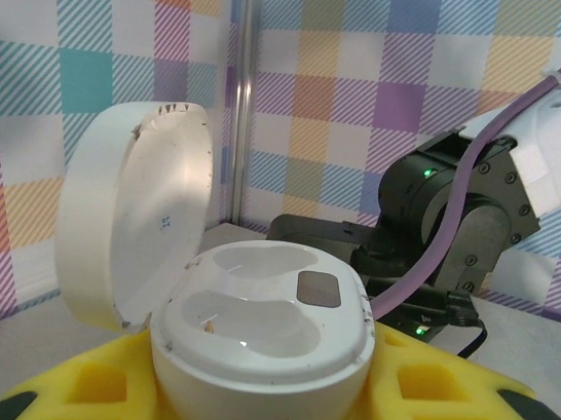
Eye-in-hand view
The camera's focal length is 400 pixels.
Quick one: depth of the spot at [487, 247]?
Options: 22.2cm | 45.3cm | 10.9cm
22.2cm
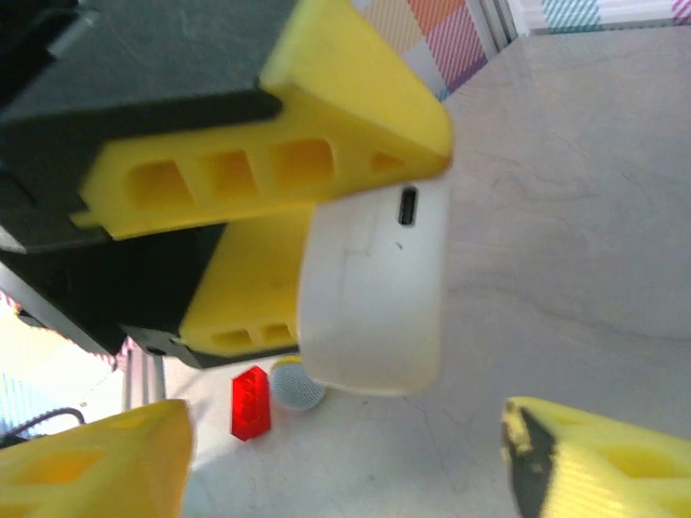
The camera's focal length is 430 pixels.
Quick one: depth of the spot at [553, 389]?
Options: 57.7cm | 121.1cm | 27.5cm
27.5cm
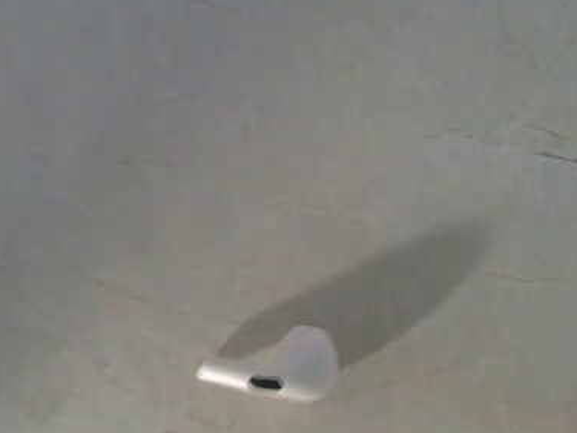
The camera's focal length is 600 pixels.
Quick one: depth of the spot at [74, 241]?
Options: 15.6cm | 26.9cm
15.6cm
